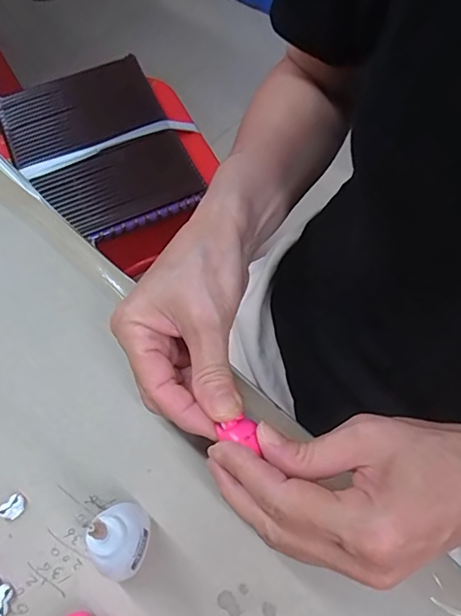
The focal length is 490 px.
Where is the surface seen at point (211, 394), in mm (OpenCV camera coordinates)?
(-10, 44, 241)

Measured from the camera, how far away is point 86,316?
0.321 meters

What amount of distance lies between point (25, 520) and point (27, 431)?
5.0cm

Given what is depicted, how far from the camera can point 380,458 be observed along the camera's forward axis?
210 millimetres

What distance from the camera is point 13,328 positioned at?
31.3cm

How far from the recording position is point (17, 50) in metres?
1.491

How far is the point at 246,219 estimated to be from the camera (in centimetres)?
27.5

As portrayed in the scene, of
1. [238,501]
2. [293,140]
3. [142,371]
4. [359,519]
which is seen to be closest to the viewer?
[359,519]

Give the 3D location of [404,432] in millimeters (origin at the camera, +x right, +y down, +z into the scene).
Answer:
(74, 54, 214)

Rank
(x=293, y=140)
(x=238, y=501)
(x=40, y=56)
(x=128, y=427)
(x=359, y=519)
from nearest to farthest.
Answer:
(x=359, y=519) < (x=238, y=501) < (x=128, y=427) < (x=293, y=140) < (x=40, y=56)

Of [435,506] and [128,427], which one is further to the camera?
[128,427]

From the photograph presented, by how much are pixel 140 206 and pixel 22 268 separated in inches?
12.68

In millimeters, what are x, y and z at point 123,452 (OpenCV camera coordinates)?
(-63, 85, 280)

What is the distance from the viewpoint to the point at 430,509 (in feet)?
0.637

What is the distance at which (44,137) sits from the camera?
2.340 ft

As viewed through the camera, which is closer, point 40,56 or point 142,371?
point 142,371

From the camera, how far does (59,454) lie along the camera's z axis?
27.7 cm

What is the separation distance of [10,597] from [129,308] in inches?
6.39

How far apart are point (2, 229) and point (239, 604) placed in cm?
28.9

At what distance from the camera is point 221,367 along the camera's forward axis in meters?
0.243

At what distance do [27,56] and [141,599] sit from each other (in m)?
1.681

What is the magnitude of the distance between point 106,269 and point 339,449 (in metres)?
0.197

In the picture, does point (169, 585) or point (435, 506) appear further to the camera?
point (169, 585)
